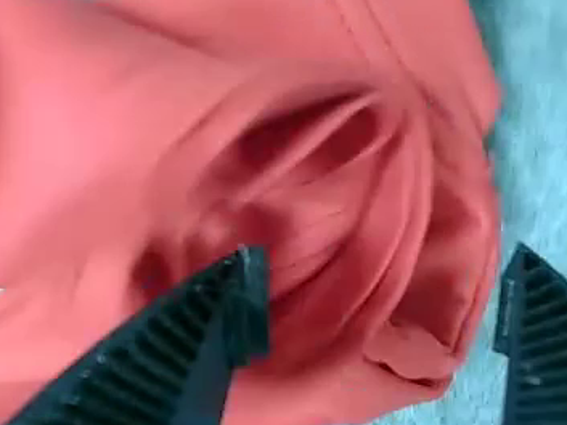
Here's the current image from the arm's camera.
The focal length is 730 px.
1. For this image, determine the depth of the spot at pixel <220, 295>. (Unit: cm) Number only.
11.8
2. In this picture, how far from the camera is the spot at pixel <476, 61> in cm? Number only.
18.2
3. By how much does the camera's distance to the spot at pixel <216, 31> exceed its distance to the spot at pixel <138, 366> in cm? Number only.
7.7
